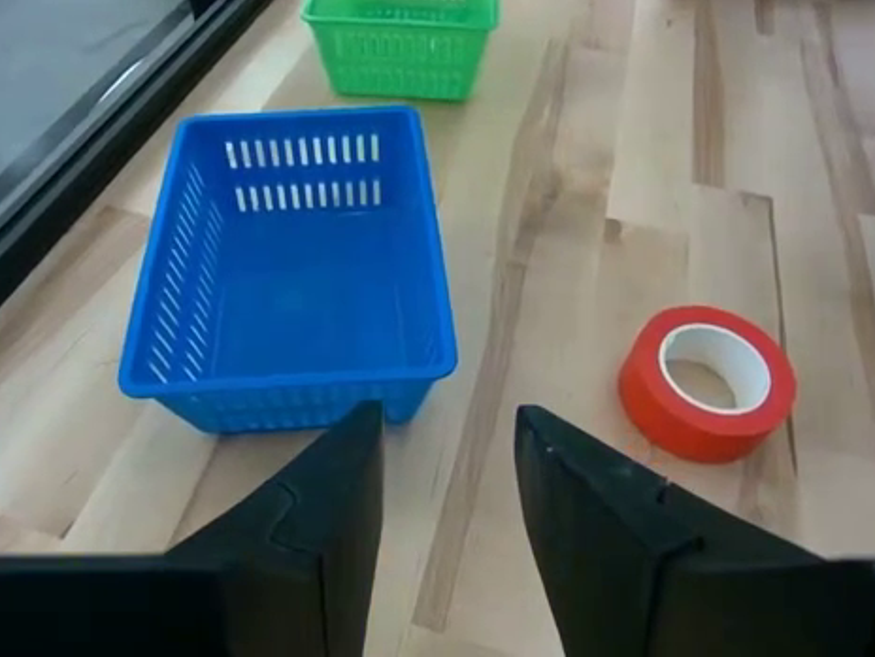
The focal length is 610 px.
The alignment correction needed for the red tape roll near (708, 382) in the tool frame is 13 cm right and 6 cm down.
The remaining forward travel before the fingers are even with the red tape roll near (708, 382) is 15 cm.
